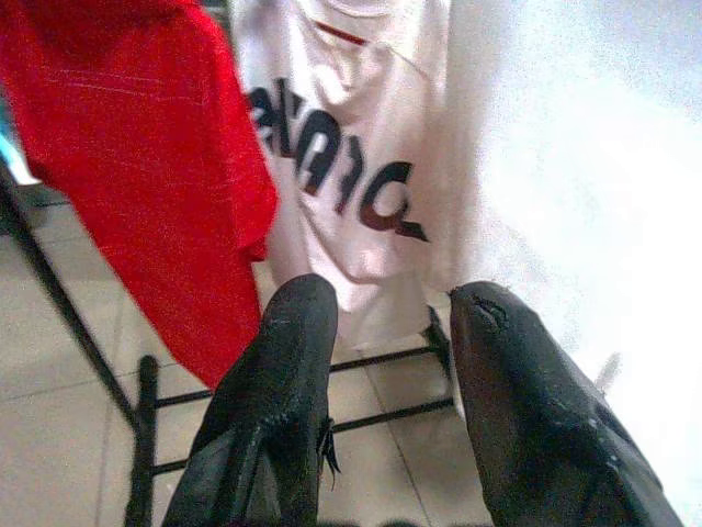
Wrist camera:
**Between the spot at pixel (298, 294) and the white printed shirt near (340, 166), which is further from where the shot was taken?**
white printed shirt near (340, 166)

**Guess how far the spot at pixel (357, 85) is from the lens. Answer in m. Number only.**
0.488

**camera distance: the spot at pixel (626, 443) less than the spot at pixel (400, 436)?**
yes

**From the camera's point of view, how much farther is the spot at pixel (314, 253) than the spot at pixel (180, 48)? Answer in m. Number only.**
0.327

**Please determine how far apart the white printed shirt near (340, 166) and the spot at pixel (626, 443) are. Answer in m. Number only.**
0.520

